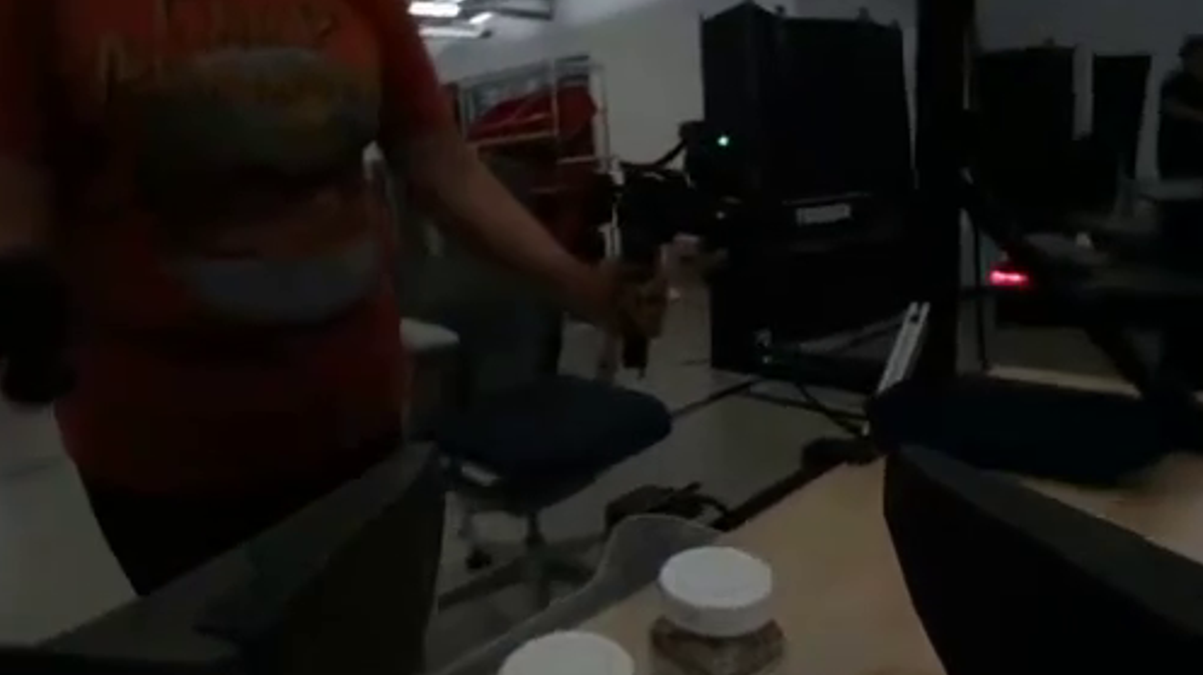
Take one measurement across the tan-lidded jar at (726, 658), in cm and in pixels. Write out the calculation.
Actual size: about 5.1 cm
Edges: (652, 658), (783, 658)
Size in the image = 783 - 652 = 131 px
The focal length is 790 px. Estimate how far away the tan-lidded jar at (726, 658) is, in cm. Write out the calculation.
Depth = focal length * actual size / size in the image = 790 * 5.1 / 131 = 30.8 cm
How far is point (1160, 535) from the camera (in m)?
0.53
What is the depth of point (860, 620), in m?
0.46
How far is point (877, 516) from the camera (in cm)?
58.8
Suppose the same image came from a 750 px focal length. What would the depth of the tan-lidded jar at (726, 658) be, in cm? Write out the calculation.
Depth = focal length * actual size / size in the image = 750 * 5.1 / 131 = 29.2 cm
